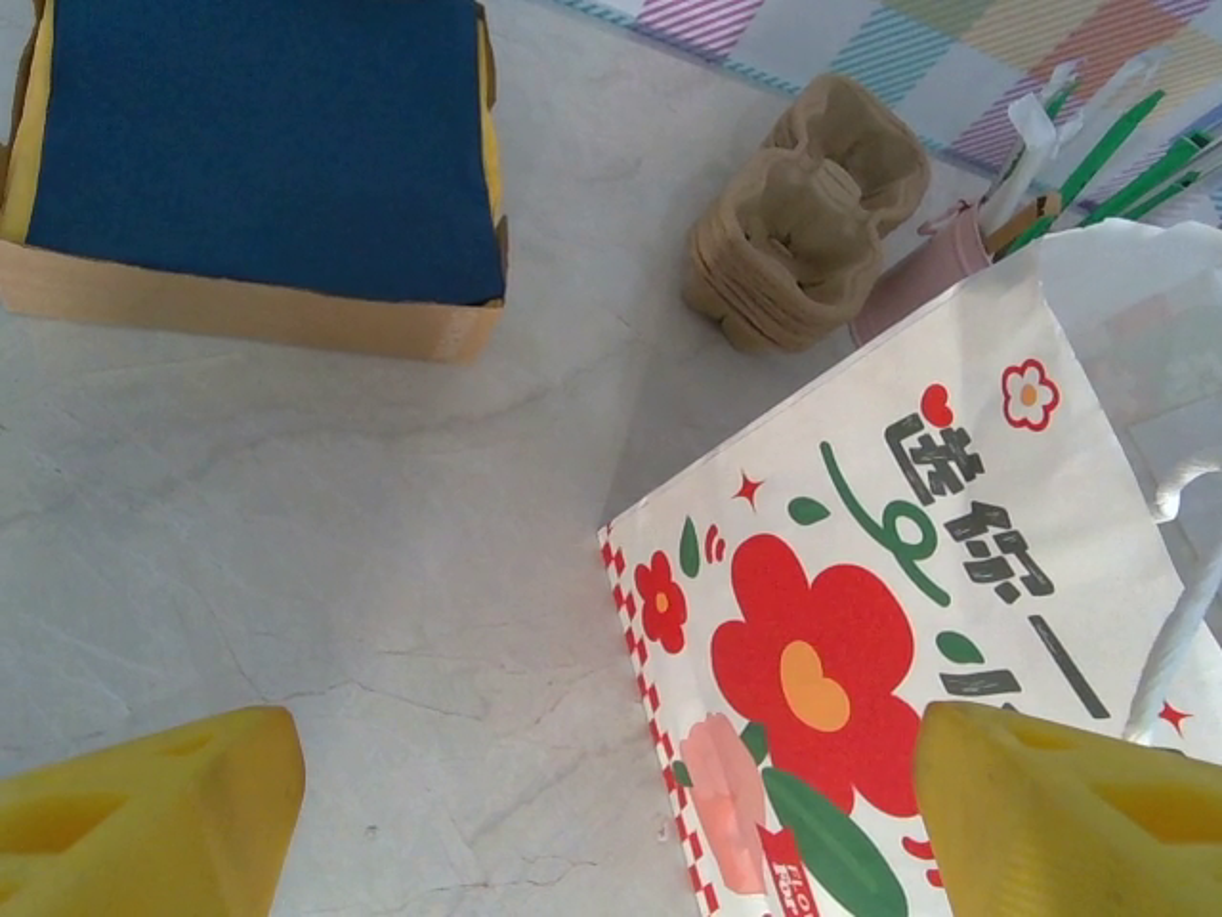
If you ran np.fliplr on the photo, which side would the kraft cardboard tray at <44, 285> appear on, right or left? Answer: Right
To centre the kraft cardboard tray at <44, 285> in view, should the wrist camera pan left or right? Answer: Left
